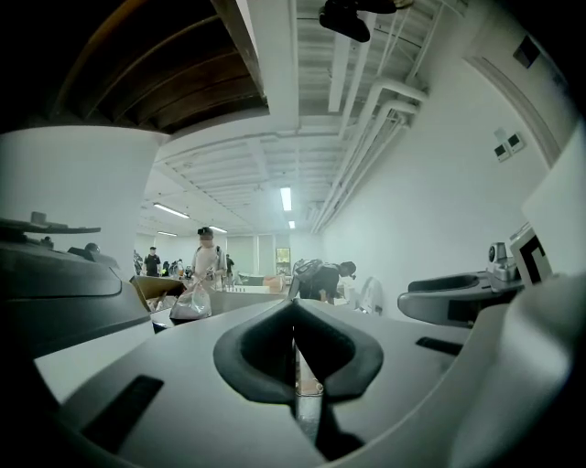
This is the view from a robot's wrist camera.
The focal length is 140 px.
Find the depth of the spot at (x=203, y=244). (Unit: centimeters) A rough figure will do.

Roughly 186 centimeters.

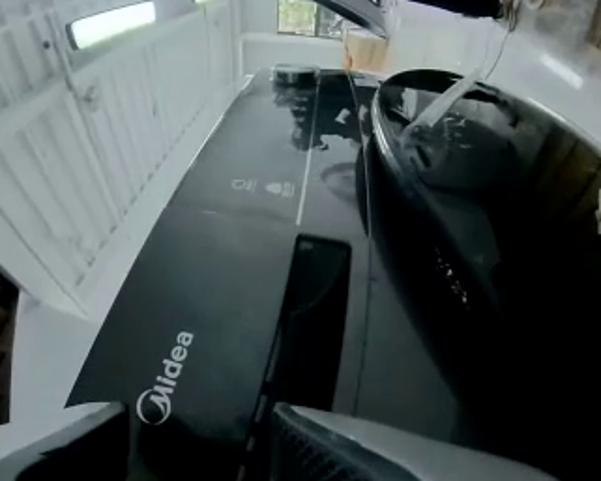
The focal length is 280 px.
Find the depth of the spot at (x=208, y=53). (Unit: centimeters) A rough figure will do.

Roughly 421 centimeters.

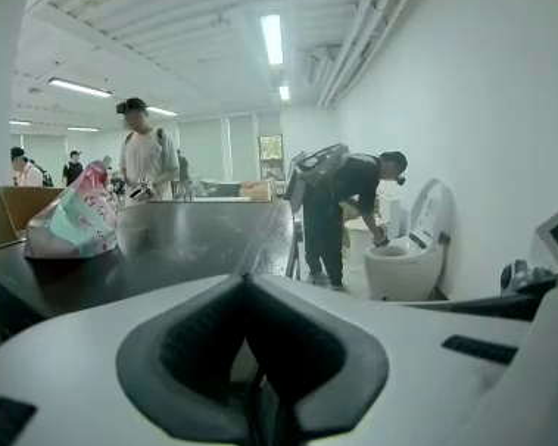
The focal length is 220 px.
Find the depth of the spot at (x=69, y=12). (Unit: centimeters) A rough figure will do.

Roughly 96 centimeters.

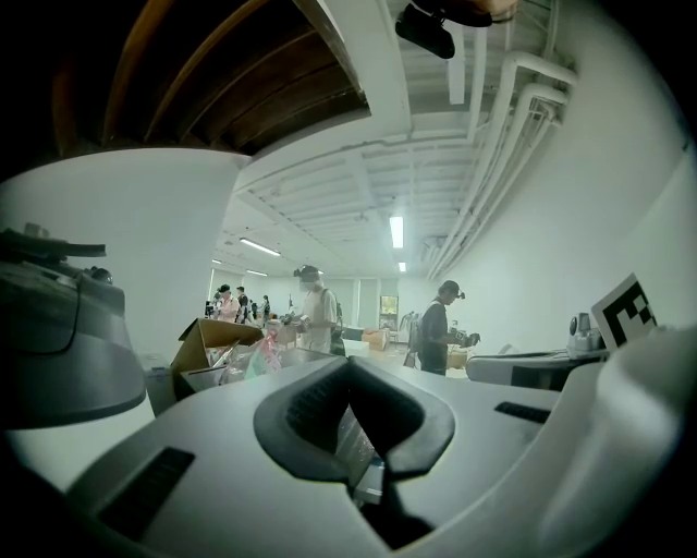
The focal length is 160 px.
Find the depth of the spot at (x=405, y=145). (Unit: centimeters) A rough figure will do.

Roughly 110 centimeters.

